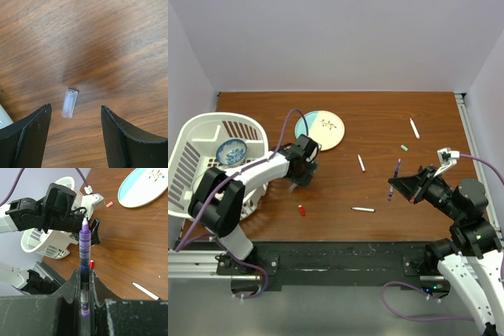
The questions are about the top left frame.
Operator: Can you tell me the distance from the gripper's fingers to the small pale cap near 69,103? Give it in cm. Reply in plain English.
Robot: The distance separating the small pale cap near 69,103 from the fingertips is 3.4 cm.
